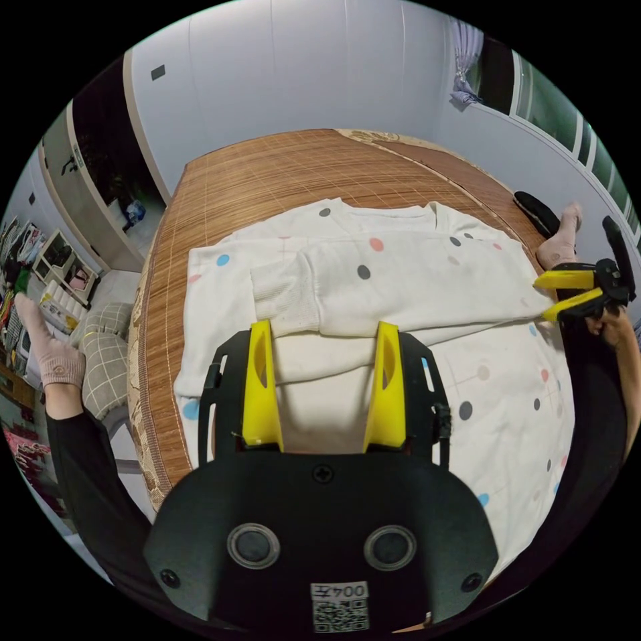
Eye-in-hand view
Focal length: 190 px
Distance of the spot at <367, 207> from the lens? 39.5cm or so.
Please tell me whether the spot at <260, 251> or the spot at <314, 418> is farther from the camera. That would be the spot at <260, 251>.
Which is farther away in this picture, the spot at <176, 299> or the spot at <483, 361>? The spot at <176, 299> sits farther back.
